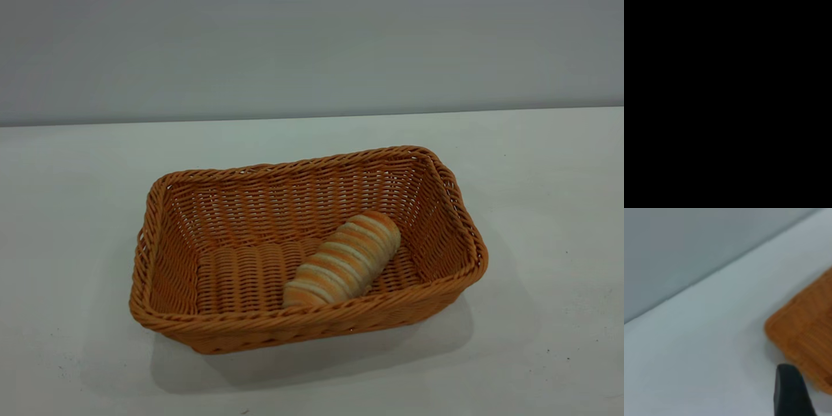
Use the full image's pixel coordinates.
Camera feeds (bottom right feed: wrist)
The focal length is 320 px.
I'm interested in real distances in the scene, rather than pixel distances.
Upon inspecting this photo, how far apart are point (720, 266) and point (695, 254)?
104 millimetres

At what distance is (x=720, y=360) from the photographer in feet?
2.339

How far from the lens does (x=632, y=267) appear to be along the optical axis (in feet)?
2.400

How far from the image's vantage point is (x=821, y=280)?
673 millimetres

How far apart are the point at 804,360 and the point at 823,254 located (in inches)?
11.87

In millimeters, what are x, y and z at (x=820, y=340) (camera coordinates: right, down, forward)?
(194, 61, 682)

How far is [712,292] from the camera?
82.1cm

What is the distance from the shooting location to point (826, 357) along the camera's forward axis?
2.168 ft

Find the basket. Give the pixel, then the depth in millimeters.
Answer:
[807, 336], 694 millimeters

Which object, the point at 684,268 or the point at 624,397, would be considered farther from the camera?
the point at 684,268

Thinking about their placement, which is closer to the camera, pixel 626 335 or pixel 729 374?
pixel 729 374

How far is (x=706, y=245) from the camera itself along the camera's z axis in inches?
31.77

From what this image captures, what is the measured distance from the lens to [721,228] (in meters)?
0.789

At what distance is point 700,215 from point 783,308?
0.282 metres

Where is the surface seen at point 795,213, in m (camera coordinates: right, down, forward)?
(0.186, -0.273, 0.904)

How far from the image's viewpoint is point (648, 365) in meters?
0.741

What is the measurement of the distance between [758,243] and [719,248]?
0.129m

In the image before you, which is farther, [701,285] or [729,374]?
[701,285]
